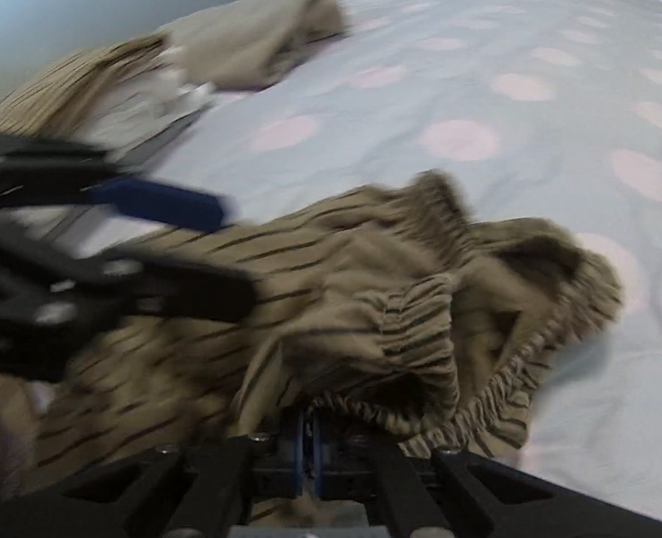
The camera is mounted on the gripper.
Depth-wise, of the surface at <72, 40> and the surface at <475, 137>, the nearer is the surface at <475, 137>.
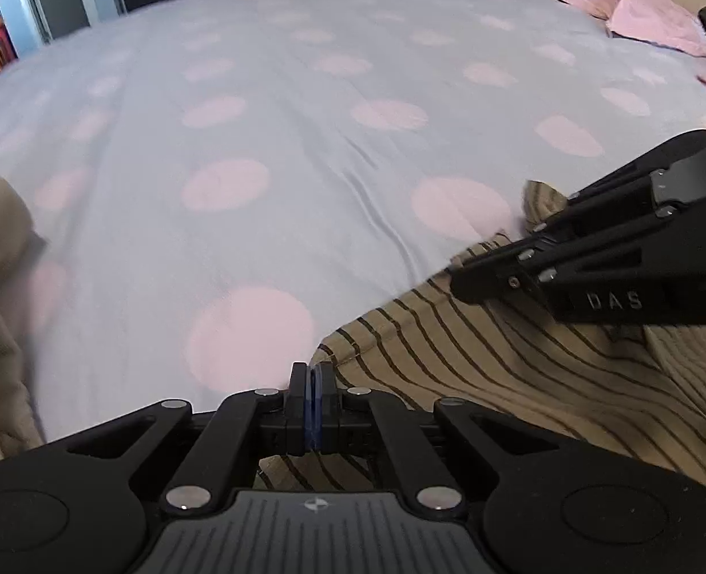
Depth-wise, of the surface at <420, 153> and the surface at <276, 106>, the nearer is the surface at <420, 153>.
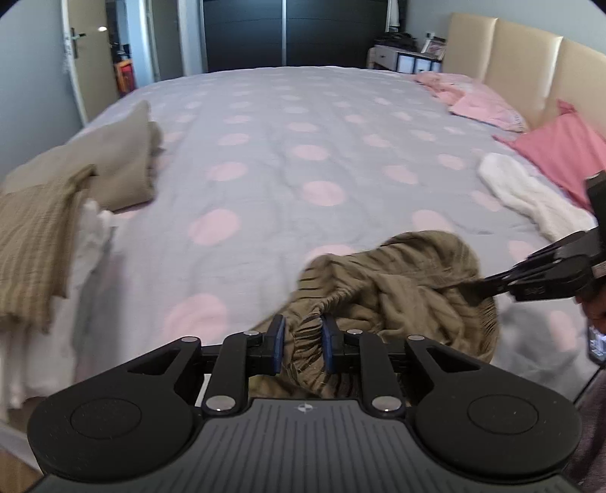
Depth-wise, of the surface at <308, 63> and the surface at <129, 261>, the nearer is the surface at <129, 261>.
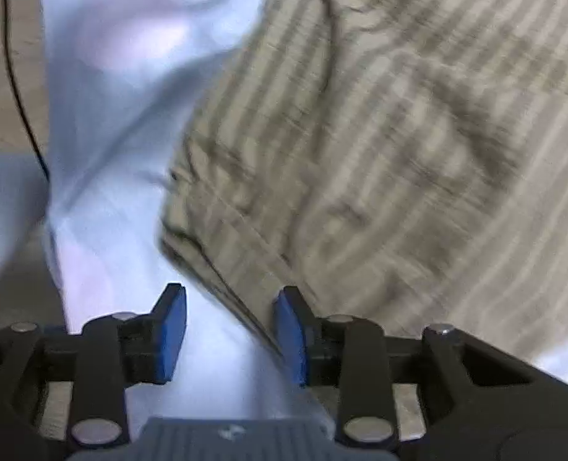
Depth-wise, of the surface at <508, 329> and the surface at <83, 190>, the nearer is the surface at <508, 329>.
